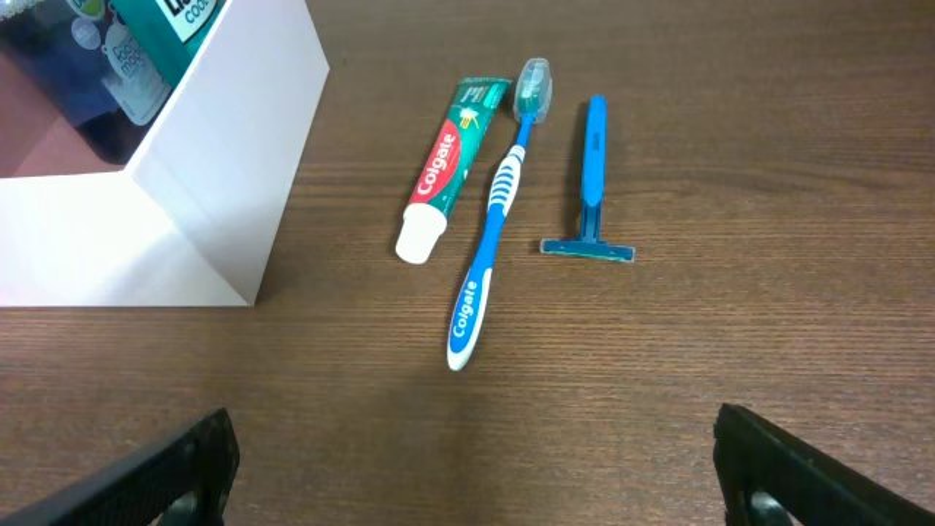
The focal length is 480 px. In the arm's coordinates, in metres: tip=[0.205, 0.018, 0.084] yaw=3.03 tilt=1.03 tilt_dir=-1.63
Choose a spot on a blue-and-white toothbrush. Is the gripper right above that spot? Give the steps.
Blue-and-white toothbrush: pixel (533, 85)
Spot straight below the gripper: (487, 502)
Error right in the image ≈ 0.033 m
Error up in the image ≈ 0.212 m
Image right, in the arm's axes = (cos(yaw), sin(yaw)) = (cos(3.03), sin(3.03)) = (-0.994, 0.111)
Image up, in the arm's axes = (-sin(yaw), cos(yaw)) = (-0.111, -0.994)
Move = error right * image right + error up * image up = 0.033 * (-0.994, 0.111) + 0.212 * (-0.111, -0.994) = (-0.056, -0.207) m
New position = tip + move = (0.205, 0.018) + (-0.056, -0.207) = (0.149, -0.189) m
Distance to move = sqrt((-0.056)^2 + (-0.207)^2) = 0.214 m
Lined up (within 0.02 m)? 0.214 >= 0.02, so no
